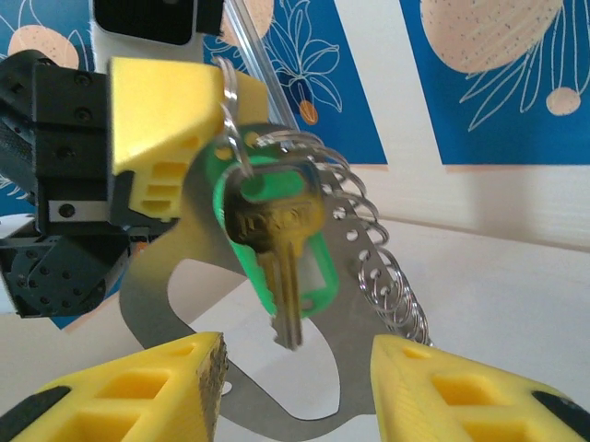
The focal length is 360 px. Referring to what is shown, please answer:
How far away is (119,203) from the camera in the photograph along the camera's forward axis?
118 millimetres

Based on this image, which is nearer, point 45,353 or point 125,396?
point 125,396

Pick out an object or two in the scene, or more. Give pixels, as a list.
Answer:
- keyring [281, 216]
- keys [281, 261]

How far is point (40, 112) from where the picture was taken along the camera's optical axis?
0.138m

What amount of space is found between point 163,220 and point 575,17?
492mm

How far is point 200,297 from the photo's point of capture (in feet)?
2.779

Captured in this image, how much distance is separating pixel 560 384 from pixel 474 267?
0.718 feet

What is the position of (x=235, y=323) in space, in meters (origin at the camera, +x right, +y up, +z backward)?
(-0.112, -0.200, -0.703)

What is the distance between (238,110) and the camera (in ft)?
0.310

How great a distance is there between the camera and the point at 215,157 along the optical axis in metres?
0.098

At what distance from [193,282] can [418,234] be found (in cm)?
50.4

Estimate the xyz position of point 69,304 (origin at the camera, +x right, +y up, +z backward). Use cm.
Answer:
(-15.0, -5.6, -24.1)

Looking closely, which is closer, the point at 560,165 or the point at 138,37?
the point at 138,37

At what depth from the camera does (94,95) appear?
0.483 ft

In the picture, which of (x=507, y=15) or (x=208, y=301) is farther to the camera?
(x=208, y=301)

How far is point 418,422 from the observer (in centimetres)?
6.1

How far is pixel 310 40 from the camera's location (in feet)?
2.312

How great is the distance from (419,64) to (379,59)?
7.8 centimetres
